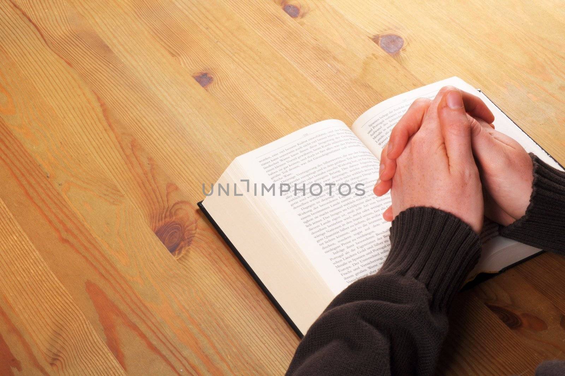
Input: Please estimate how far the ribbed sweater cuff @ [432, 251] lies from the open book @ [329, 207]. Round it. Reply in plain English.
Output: Looks like 10 cm.
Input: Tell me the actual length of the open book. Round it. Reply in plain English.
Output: Roughly 30 cm at its longest.
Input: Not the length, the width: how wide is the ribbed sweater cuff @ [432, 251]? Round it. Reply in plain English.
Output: Maybe 8 cm.
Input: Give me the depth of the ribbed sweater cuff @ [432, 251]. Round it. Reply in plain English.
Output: Its depth is about 73 cm.
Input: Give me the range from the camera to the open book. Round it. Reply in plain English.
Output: Around 78 cm.
